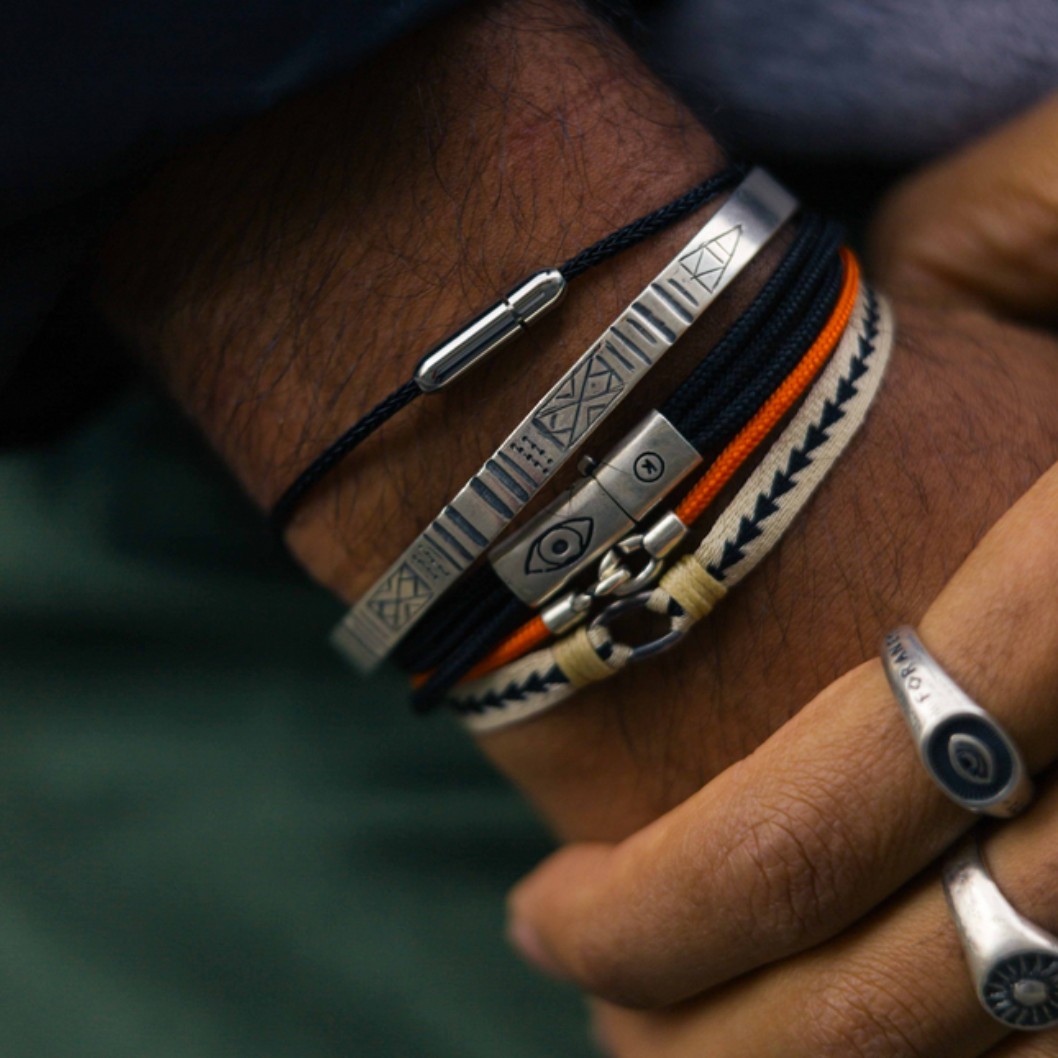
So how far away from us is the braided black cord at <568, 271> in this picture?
13.4 centimetres.
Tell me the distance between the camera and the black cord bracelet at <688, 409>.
13.7 centimetres.
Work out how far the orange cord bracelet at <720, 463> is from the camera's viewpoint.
13.7 centimetres.
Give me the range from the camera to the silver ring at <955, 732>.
12.5 centimetres.
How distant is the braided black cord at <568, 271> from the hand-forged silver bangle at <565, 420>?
1.4 centimetres.
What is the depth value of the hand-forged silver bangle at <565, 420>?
13.3 centimetres.
